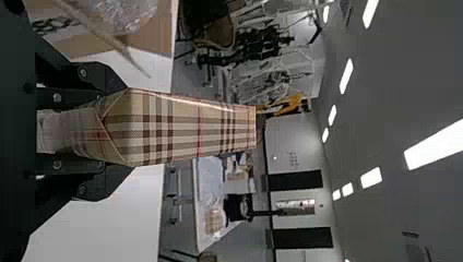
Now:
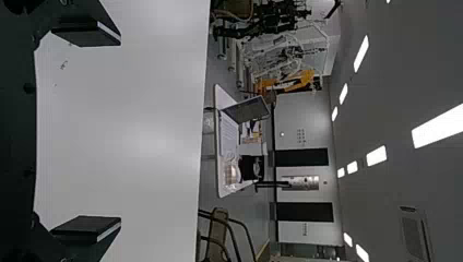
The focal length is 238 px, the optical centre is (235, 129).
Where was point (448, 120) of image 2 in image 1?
[441, 141]
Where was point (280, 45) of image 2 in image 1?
[266, 70]
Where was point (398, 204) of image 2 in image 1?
[399, 229]
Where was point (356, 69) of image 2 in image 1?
[342, 91]
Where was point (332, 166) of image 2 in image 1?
[327, 188]
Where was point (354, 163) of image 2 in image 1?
[349, 184]
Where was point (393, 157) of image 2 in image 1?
[389, 179]
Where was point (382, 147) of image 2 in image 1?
[376, 169]
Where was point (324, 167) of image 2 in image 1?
[319, 190]
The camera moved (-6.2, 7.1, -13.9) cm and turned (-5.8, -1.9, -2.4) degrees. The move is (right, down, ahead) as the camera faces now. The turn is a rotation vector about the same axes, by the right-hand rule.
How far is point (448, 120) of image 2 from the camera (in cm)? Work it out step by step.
In image 1: (441, 141)
Lens distortion: small
With the camera's turn undone = (441, 141) rotated by (5.8, 1.9, 2.4) degrees = (455, 126)
Parallax in x = 455 - 448 = 7 px, too small to triangulate
Depth ~ 253.3 cm
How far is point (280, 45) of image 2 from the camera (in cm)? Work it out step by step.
In image 1: (266, 70)
Lens distortion: small
With the camera's turn undone = (266, 70) rotated by (5.8, 1.9, 2.4) degrees = (278, 45)
Parallax in x = 278 - 280 = -2 px, too small to triangulate
Depth ~ 490.2 cm
